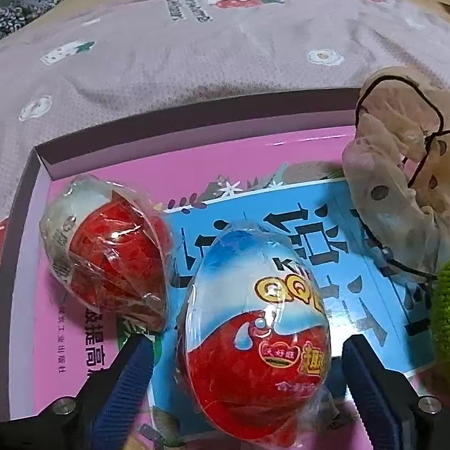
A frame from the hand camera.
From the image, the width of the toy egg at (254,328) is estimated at 1.8 inches.
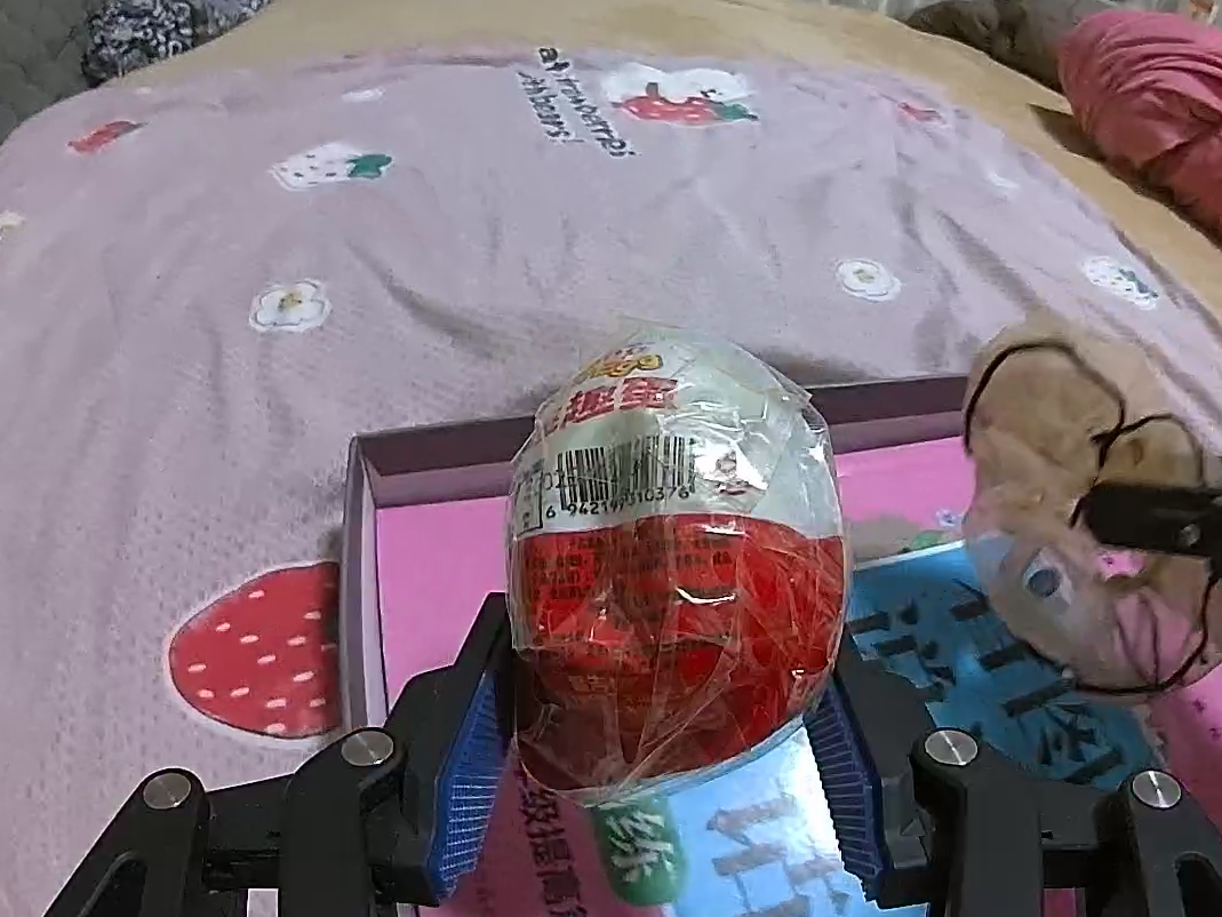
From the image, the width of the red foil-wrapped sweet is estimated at 1.8 inches.
